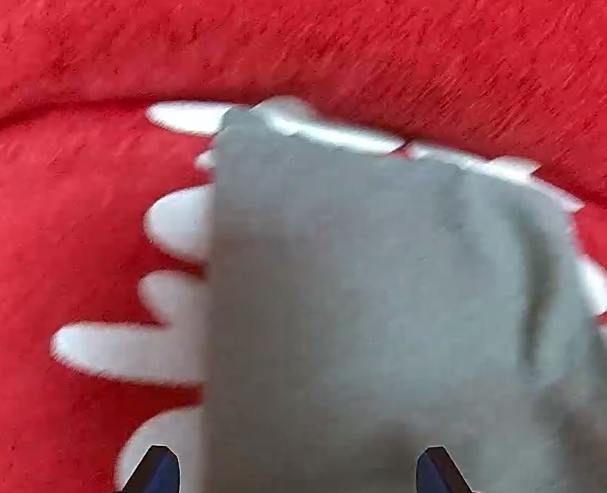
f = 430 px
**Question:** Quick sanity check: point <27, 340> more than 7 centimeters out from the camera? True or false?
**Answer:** True

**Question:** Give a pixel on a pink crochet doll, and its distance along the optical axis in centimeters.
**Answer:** Can't see any pink crochet doll

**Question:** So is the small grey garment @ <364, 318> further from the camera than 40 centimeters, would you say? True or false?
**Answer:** False

